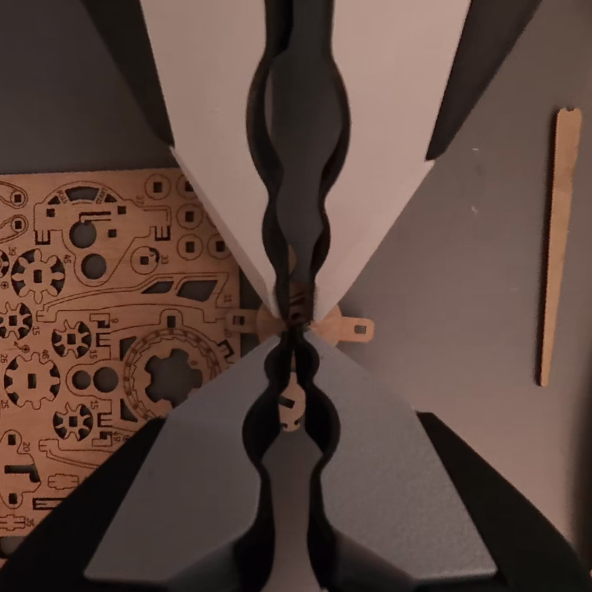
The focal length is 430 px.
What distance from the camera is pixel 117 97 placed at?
19.0 centimetres

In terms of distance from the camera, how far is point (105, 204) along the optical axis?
18.0 cm

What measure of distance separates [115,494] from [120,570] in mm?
16

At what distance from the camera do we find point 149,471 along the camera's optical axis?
78 mm

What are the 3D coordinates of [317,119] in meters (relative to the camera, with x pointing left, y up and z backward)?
(-0.008, 0.066, -0.184)

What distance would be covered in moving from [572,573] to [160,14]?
0.124 metres

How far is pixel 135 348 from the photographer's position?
0.554ft

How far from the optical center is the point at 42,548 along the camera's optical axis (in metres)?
0.062

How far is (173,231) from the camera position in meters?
0.177

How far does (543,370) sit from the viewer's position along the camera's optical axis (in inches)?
6.29

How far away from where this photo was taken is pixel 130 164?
0.606 feet

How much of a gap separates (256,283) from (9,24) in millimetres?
158

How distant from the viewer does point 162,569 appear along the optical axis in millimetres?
58

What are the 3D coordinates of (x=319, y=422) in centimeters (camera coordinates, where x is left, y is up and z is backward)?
(-0.5, -3.1, -10.0)

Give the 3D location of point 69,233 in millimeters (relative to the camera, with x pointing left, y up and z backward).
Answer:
(92, 23, -179)
